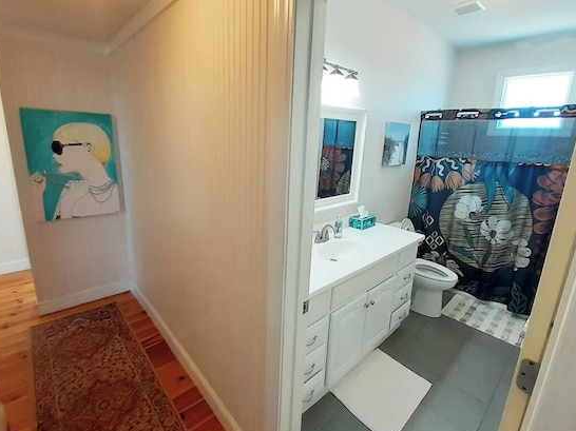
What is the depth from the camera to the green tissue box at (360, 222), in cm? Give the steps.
Edge pixels: (348, 223), (376, 221)
True size parallel to the image plane: about 22.9 cm
Size in pixels = sqrt((376 - 348)^2 + (223 - 221)^2) = 28 px
Focal length: about 300 px
Distance from the camera = focal length * true size / size in pixels = 300 * 22.9 / 28 = 245.4 cm
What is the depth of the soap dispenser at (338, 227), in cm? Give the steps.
Edge pixels: (339, 214), (339, 238)
True size parallel to the image plane: about 18.2 cm
Size in pixels = 238 - 214 = 24 px
Distance from the camera = focal length * true size / size in pixels = 300 * 18.2 / 24 = 227.5 cm
